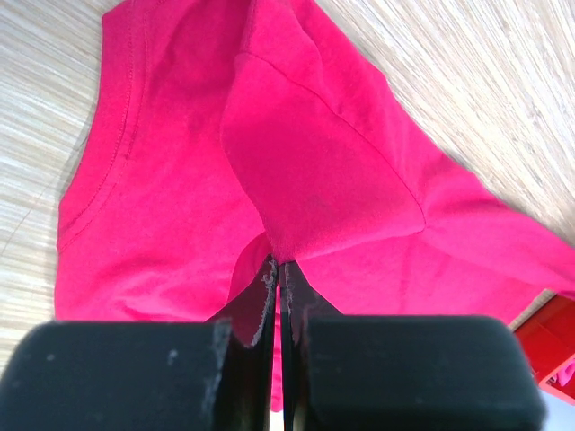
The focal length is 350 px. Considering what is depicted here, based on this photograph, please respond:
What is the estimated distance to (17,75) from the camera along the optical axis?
0.175 metres

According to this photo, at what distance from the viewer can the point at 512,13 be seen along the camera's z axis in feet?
0.850

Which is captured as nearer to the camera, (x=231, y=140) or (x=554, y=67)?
(x=231, y=140)

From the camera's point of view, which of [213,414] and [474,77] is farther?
[474,77]

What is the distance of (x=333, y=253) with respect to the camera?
12.63 inches

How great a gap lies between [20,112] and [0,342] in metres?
0.173

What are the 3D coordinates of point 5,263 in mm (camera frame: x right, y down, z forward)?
(-180, 29, 222)

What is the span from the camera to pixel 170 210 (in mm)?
237

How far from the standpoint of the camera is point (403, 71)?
252 mm

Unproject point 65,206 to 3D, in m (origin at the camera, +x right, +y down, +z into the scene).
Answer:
(-0.134, -0.006, 0.210)

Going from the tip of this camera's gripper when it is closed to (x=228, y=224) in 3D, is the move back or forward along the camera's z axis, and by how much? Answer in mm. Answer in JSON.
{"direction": "forward", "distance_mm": 110}

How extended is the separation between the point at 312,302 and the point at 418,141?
0.230 m

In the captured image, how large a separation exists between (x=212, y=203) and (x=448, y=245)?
252 millimetres

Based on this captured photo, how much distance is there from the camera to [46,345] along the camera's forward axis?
0.106ft

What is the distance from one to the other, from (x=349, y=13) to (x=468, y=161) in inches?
7.31

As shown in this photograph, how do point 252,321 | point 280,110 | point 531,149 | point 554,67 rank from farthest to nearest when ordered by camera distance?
point 531,149
point 554,67
point 280,110
point 252,321

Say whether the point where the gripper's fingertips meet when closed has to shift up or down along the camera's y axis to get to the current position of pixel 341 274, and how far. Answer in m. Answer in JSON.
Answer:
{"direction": "down", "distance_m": 0.036}

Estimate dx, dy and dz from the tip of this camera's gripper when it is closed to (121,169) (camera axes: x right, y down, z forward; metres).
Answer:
(-0.096, -0.047, 0.061)

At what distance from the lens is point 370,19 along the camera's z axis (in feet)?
0.733

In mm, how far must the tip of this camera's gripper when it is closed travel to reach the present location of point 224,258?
132

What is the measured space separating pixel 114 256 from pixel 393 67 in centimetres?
23.2

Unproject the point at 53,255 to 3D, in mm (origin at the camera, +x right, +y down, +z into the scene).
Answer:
(-155, 25, 230)

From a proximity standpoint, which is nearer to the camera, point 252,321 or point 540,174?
point 252,321

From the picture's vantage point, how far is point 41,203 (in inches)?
8.30

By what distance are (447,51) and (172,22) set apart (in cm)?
19.3

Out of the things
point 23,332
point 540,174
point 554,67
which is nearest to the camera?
point 23,332

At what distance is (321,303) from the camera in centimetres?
9.1
